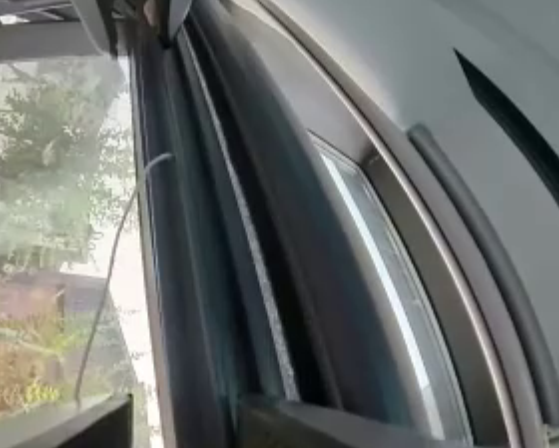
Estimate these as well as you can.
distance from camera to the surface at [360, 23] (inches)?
20.1 inches
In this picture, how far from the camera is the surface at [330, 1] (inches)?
18.0 inches
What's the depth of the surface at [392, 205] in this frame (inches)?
33.0 inches
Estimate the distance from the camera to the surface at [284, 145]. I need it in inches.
6.3 inches
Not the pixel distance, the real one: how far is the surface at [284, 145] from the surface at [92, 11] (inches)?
6.7 inches
